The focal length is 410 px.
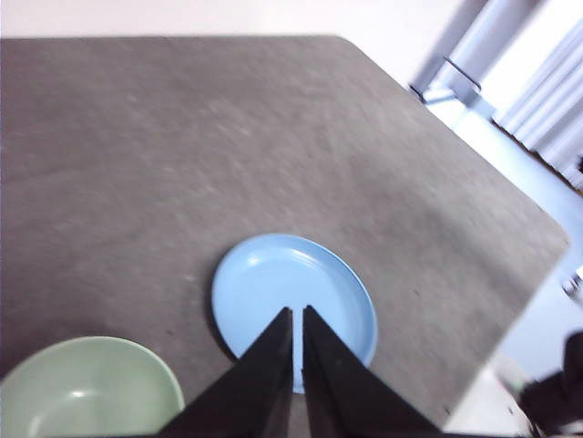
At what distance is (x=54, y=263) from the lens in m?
0.425

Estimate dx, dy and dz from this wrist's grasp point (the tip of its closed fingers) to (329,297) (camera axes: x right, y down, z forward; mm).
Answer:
(38, 70, 404)

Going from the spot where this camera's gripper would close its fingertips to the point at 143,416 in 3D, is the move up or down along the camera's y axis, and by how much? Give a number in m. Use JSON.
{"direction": "down", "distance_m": 0.137}

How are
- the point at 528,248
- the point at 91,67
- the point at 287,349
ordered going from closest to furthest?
the point at 287,349 < the point at 91,67 < the point at 528,248

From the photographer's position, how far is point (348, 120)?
0.862m

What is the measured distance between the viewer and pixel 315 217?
62.5 centimetres

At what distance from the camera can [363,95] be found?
96.8 centimetres

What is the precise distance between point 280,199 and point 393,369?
0.923 ft

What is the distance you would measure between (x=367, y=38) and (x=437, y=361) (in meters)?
1.085

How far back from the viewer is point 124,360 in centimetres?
36.1

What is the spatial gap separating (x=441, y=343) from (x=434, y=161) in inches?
17.75

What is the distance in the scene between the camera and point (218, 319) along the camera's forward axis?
42.9 centimetres

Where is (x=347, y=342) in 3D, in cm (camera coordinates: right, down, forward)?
(5.8, 14.5, 49.0)

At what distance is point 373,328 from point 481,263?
0.313 m

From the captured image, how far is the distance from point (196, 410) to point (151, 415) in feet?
1.068

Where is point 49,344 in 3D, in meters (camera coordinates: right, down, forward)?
(-0.226, 0.113, 0.377)

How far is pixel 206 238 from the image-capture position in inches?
20.49

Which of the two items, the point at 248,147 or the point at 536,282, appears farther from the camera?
the point at 536,282

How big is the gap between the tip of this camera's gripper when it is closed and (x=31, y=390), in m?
0.304

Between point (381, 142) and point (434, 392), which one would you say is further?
point (381, 142)

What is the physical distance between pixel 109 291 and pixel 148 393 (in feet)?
0.403

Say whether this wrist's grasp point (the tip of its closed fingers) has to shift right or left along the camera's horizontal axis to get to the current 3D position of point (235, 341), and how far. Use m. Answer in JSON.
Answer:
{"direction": "left", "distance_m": 0.067}

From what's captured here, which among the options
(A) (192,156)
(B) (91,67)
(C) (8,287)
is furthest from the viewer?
(B) (91,67)

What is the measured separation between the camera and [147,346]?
40.8 cm

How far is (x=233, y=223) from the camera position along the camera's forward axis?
1.817 feet

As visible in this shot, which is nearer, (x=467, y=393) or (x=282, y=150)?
(x=467, y=393)

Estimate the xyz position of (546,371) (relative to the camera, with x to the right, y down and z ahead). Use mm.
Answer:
(356, 219, 597)
